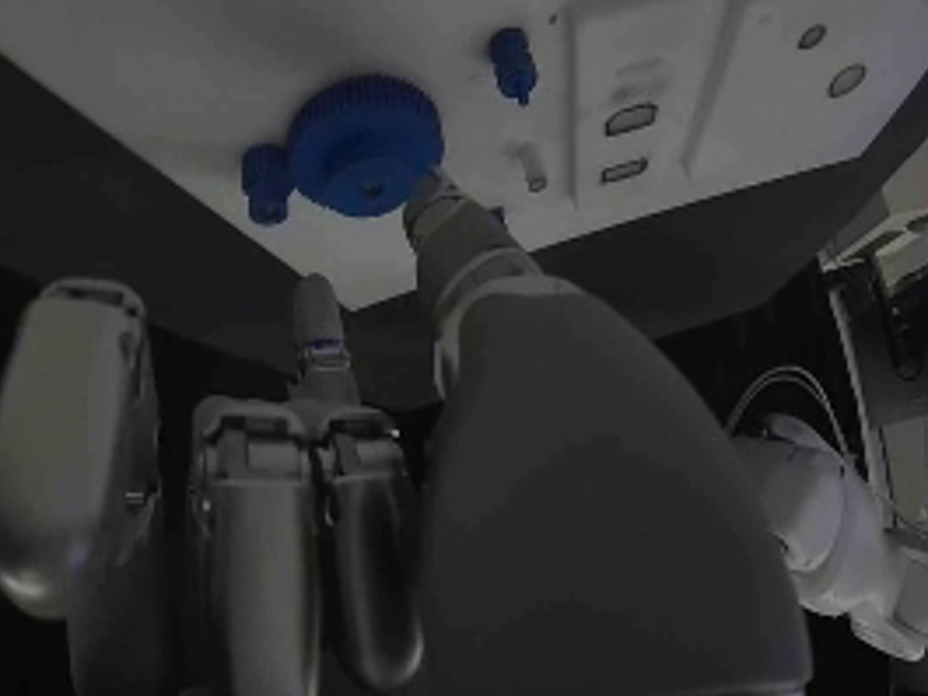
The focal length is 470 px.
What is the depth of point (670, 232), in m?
0.316
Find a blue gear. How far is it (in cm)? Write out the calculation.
Position in the image: (362, 145)
Endpoints: (365, 78), (365, 215)
Size in the image = 215 - 78 = 137 px
Actual size ≈ 4.6 cm
Distance from the camera = focal length × actual size / size in the image = 470 × 4.6 / 137 = 15.8 cm
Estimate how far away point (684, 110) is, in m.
0.185
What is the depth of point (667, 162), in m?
0.217
